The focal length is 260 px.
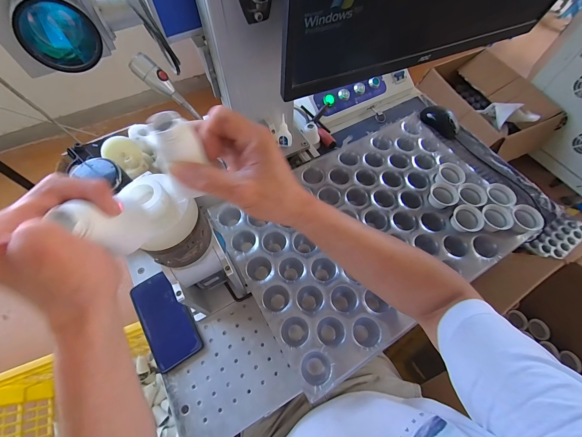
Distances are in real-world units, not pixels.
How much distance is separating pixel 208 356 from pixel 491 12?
887 millimetres

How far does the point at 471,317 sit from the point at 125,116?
2381 millimetres

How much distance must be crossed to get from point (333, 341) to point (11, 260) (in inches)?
15.96

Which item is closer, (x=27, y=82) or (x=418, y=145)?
(x=418, y=145)

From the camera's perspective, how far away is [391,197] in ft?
1.827

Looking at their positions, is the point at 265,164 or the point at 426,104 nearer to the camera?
the point at 265,164

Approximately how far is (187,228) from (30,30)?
0.347m

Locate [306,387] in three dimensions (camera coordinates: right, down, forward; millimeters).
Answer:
(23, 247, 388)

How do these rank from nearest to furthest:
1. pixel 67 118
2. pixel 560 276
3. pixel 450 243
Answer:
pixel 450 243 → pixel 560 276 → pixel 67 118

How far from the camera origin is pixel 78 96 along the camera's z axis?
1760 millimetres

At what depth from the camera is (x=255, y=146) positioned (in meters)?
0.227

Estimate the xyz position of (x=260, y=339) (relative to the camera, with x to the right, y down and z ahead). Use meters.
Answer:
(-0.053, 0.212, 0.462)

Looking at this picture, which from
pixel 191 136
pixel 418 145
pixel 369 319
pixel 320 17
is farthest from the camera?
pixel 418 145

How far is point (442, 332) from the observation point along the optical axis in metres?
0.302

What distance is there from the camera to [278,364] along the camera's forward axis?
1.462ft

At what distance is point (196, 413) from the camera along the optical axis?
415 millimetres

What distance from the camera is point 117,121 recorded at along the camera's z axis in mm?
1984

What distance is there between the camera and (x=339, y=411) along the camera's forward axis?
41.0 cm

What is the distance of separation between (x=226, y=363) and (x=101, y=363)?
0.291 metres

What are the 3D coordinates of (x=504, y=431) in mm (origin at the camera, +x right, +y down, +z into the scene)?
(191, 190, 236)

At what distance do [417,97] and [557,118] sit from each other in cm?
126.0

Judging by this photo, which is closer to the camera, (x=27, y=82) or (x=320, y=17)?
(x=320, y=17)

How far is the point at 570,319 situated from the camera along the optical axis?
750 mm
